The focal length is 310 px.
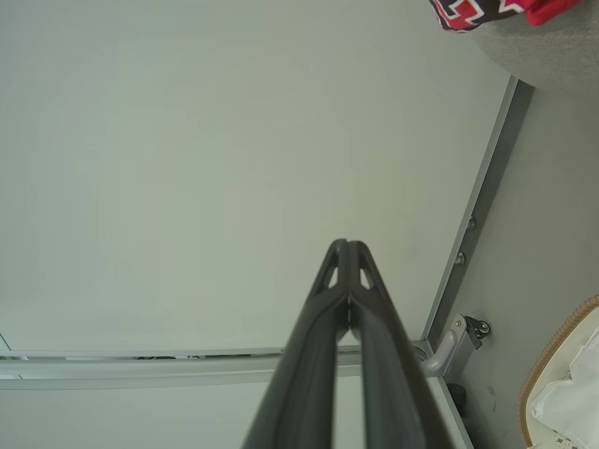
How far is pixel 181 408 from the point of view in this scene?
71.3 cm

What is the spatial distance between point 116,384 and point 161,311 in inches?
7.23

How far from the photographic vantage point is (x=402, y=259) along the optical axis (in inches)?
29.44

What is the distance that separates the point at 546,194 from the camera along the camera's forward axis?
1.736 ft

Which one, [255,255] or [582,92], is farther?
[255,255]

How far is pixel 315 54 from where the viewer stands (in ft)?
1.73

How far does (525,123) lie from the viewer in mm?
587

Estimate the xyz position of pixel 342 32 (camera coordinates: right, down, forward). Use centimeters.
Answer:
(7.3, -32.8, 51.0)

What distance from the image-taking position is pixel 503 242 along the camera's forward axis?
25.49 inches

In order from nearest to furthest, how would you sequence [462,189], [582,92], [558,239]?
[582,92]
[558,239]
[462,189]

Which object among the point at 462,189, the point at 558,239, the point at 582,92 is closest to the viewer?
the point at 582,92

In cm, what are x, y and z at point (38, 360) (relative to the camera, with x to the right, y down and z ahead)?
(-64.3, 33.6, 80.9)

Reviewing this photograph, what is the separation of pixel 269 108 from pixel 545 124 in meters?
0.54

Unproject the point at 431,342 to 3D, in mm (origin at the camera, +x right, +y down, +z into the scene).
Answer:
(428, 383, 943)

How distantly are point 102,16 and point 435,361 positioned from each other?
99.1 cm

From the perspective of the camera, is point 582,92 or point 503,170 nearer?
point 582,92

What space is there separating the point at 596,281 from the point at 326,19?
61.7 centimetres

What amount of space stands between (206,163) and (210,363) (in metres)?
0.52

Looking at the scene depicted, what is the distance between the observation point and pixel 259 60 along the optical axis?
53.4 cm

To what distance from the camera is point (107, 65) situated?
54.0 centimetres

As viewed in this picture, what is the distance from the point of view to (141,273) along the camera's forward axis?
2.445ft

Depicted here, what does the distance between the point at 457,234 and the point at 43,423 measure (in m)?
1.00

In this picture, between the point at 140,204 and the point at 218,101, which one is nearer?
the point at 218,101
